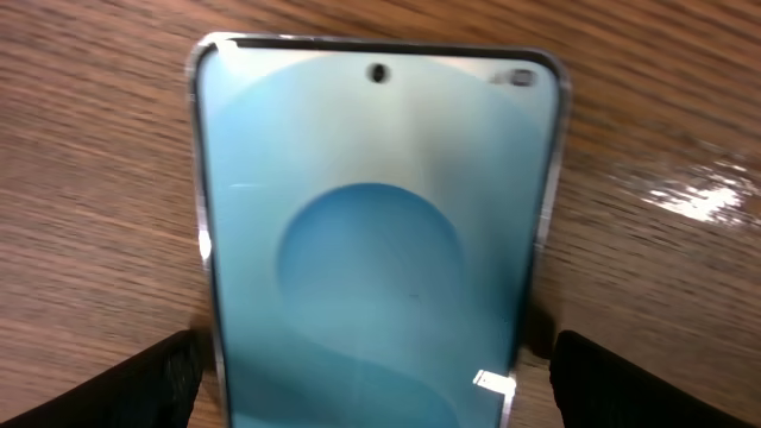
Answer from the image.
1. Find the gripper displacement, left-right and up-down in the camera view, that aligns it with the phone. Answer in inches. Roughly is fine.
right by 0 inches, then up by 2 inches
2. Find the distance between the phone and the camera. Answer in inches. Roughly is fine.
~3 inches
